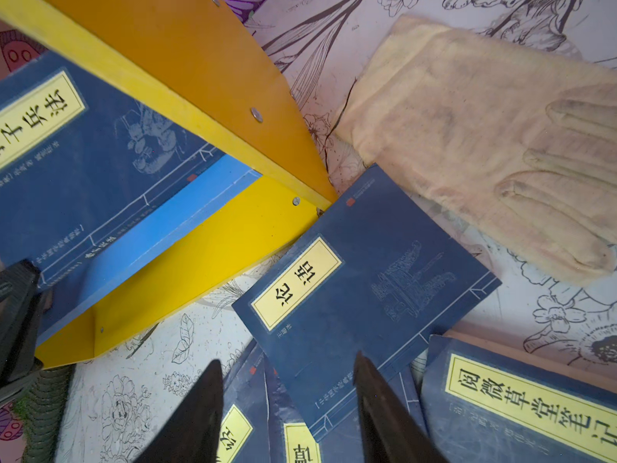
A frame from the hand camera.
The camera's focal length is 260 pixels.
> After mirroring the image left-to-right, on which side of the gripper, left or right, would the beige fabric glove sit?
left
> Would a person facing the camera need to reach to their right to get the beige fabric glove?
no
